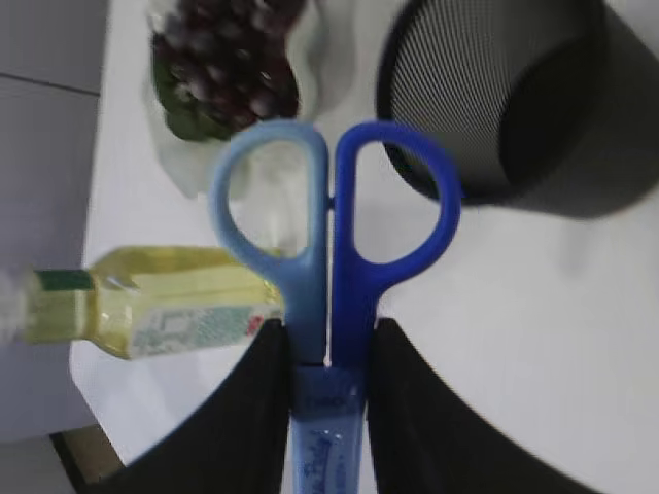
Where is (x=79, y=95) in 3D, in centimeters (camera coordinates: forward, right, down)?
(99.3, -49.2, -25.8)

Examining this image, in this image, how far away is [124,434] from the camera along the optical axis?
61.7cm

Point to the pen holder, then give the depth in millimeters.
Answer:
(494,93), 245 millimeters

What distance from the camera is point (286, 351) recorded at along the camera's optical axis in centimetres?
10.5

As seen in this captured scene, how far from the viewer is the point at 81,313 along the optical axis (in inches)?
11.63

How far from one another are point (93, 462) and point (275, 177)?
85.74 inches

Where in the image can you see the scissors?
[330, 225]

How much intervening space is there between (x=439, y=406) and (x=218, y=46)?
0.332 m

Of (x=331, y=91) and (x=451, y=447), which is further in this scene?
(x=331, y=91)

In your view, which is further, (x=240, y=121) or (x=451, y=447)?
(x=240, y=121)

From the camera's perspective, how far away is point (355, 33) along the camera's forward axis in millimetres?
346

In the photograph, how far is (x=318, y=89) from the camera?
36.9 centimetres

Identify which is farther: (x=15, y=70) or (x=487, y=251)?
(x=15, y=70)

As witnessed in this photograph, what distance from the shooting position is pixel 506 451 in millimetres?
68

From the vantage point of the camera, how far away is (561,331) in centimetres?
24.6

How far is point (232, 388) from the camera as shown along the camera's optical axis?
0.283ft

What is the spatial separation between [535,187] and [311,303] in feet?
0.289

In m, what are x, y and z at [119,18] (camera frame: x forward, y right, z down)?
(0.633, -0.263, -0.260)

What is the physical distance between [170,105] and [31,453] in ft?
7.820
